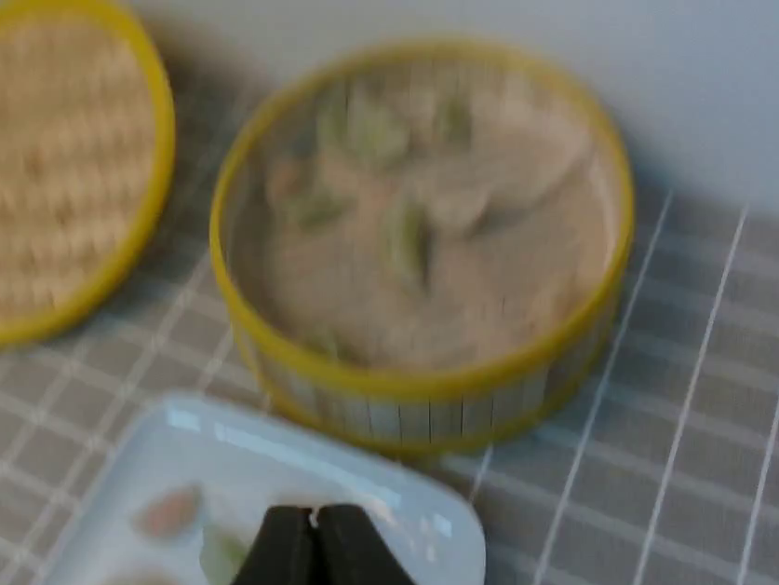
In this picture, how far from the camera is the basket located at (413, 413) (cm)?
roughly 48.4 cm
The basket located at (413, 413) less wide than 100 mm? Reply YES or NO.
NO
